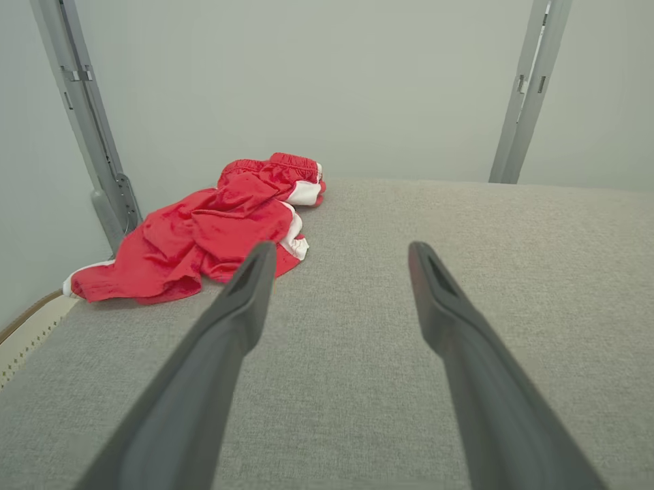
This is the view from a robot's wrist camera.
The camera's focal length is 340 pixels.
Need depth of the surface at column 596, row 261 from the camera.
13.0 in, roughly.
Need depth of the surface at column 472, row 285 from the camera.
12.1 in, roughly.
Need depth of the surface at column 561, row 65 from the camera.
26.7 in, roughly.
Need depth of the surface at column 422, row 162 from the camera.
32.2 in, roughly.
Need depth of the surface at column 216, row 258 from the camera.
12.9 in, roughly.
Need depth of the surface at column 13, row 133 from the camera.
21.6 in, roughly.
